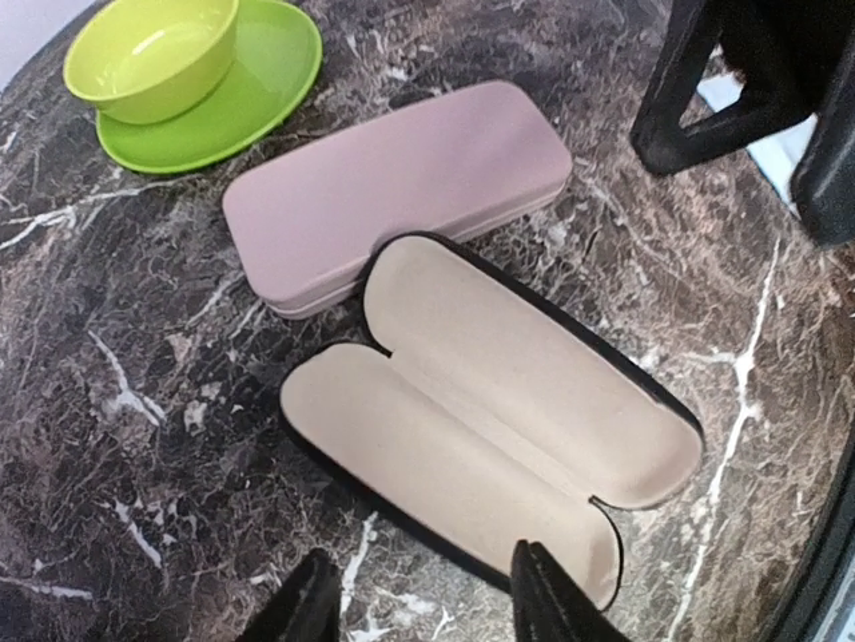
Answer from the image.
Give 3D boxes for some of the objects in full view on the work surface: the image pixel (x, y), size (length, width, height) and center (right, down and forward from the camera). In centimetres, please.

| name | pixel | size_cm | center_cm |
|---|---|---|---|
| pink glasses case | [462, 165] | [15.9, 7.1, 3.1] | [-1.2, -6.1, 21.3] |

